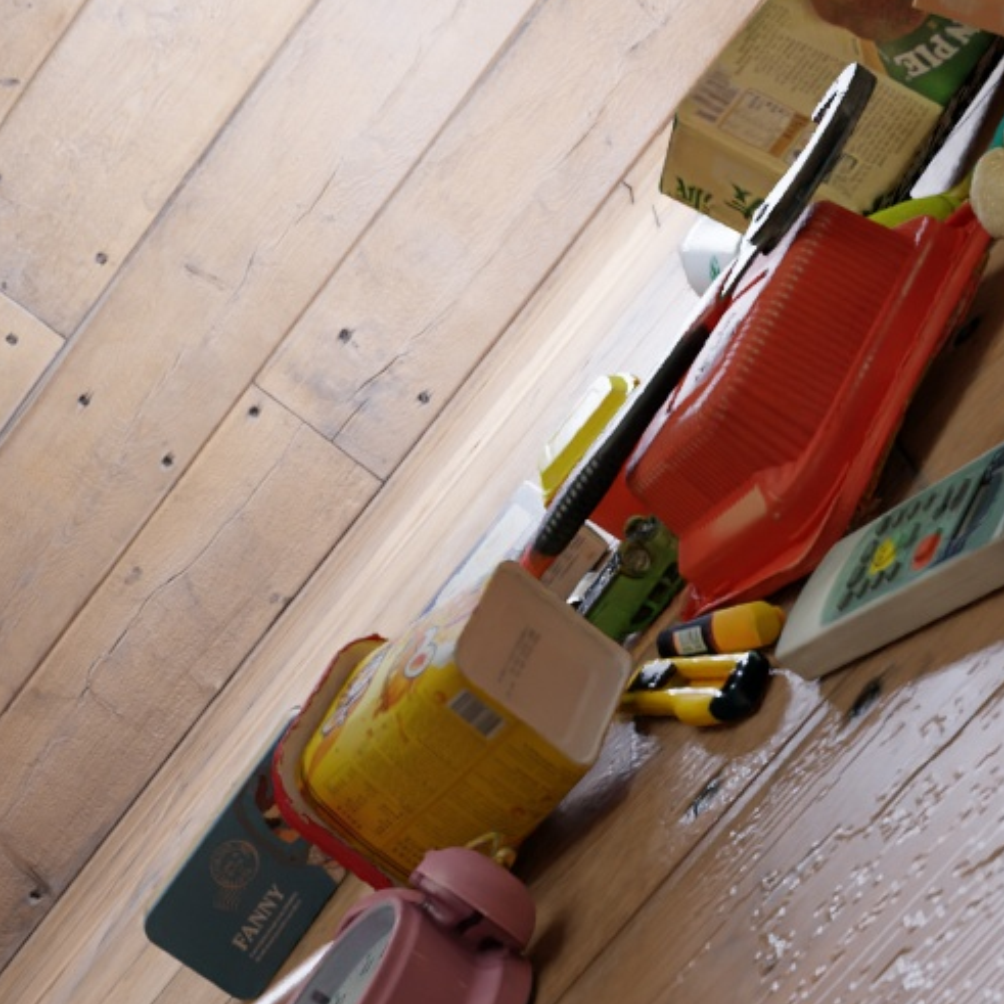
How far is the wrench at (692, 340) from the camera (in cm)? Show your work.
Edge pixels: (871, 70), (533, 574)
True size across the line of sight ~ 25.2 cm
Apparent size = sqrt((871 - 533)**2 + (574 - 70)**2) = 607 px
Focal length ~ 1880 px
Depth = focal length * true size / apparent size = 1880 * 25.2 / 607 = 78.0 cm
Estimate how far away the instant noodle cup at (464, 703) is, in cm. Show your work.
Edge pixels: (562, 600), (360, 856)
True size across the line of sight ~ 13.9 cm
Apparent size = sqrt((562 - 360)**2 + (856 - 600)**2) = 326 px
Depth = focal length * true size / apparent size = 1880 * 13.9 / 326 = 80.2 cm
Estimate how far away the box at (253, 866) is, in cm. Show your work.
Edge pixels: (281, 736), (144, 929)
True size across the line of sight ~ 14.5 cm
Apparent size = sqrt((281 - 144)**2 + (929 - 736)**2) = 237 px
Depth = focal length * true size / apparent size = 1880 * 14.5 / 237 = 115.0 cm
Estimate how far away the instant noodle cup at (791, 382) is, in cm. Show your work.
Edge pixels: (952, 213), (703, 609)
True size across the line of sight ~ 19.5 cm
Apparent size = sqrt((952 - 703)**2 + (609 - 213)**2) = 468 px
Depth = focal length * true size / apparent size = 1880 * 19.5 / 468 = 78.3 cm
